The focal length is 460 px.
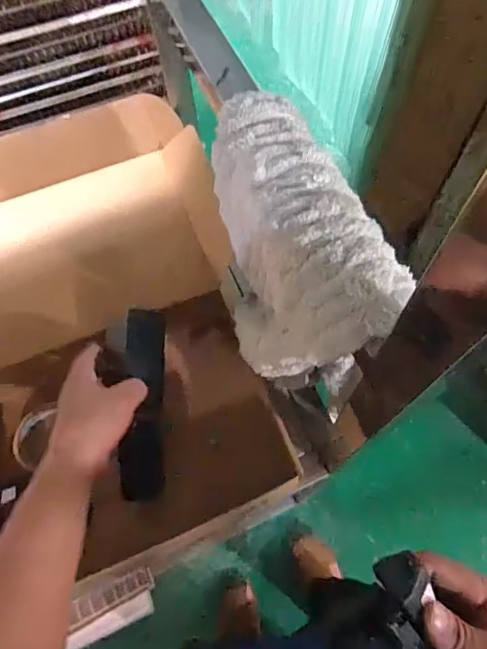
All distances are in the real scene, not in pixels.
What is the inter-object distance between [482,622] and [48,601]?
0.33m

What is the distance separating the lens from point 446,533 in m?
1.35

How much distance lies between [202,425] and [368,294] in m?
0.41

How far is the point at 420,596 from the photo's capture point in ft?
1.05

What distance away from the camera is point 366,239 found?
291 millimetres

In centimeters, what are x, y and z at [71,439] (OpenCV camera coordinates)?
(-15.4, 10.3, 43.5)

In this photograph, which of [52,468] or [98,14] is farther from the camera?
[98,14]

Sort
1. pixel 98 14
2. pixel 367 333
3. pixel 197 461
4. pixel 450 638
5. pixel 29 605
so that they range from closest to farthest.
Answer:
pixel 367 333, pixel 450 638, pixel 29 605, pixel 197 461, pixel 98 14

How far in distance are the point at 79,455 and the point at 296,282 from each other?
0.26 metres

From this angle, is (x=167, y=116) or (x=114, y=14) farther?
(x=114, y=14)

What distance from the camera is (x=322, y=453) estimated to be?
619 mm

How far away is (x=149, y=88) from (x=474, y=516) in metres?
1.41

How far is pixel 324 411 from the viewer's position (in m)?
0.62

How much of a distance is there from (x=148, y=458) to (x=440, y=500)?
1.10 m

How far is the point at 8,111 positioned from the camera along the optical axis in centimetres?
79.7

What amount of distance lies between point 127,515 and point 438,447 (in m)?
1.10

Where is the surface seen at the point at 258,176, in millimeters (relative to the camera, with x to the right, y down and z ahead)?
(12, -109, 330)

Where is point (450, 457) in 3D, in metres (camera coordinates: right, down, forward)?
(0.636, 0.400, 1.390)

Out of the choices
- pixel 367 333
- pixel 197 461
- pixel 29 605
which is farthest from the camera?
pixel 197 461

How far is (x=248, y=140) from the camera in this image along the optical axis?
335 millimetres

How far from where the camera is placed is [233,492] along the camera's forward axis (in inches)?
24.27

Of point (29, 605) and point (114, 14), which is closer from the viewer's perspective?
point (29, 605)

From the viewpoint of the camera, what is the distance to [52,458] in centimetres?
42.5
